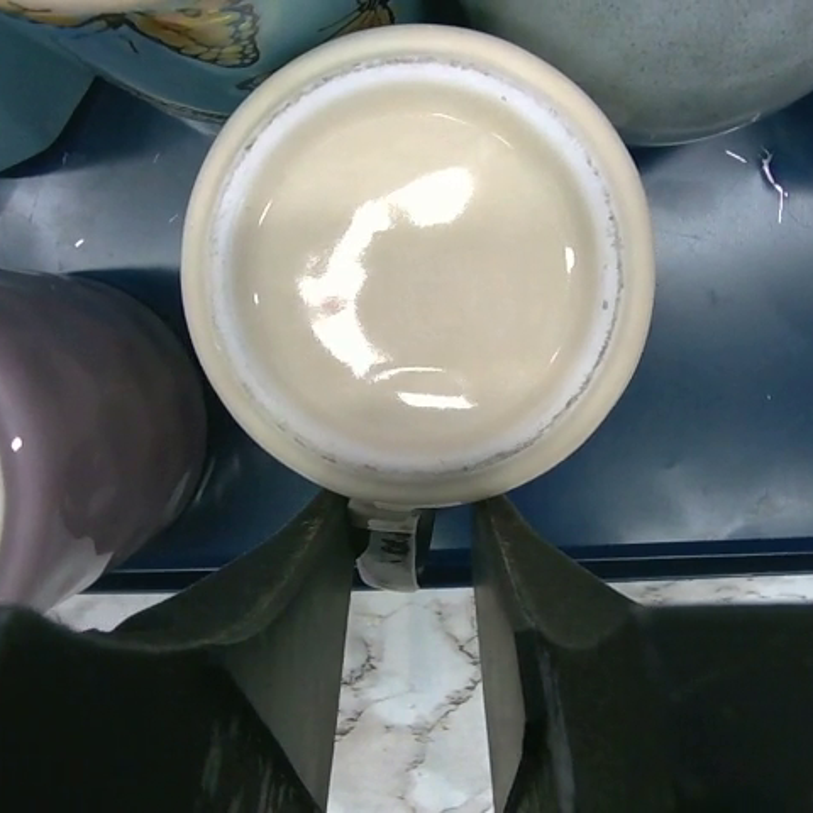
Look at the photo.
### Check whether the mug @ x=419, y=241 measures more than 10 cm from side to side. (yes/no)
No.

